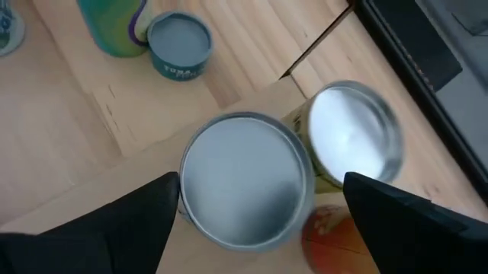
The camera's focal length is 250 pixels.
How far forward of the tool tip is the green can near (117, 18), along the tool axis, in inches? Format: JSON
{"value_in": 5}
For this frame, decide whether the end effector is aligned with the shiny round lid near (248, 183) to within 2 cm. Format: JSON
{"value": true}
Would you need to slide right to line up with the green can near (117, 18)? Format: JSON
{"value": false}
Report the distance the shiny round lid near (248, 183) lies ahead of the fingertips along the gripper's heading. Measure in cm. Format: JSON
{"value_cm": 1}
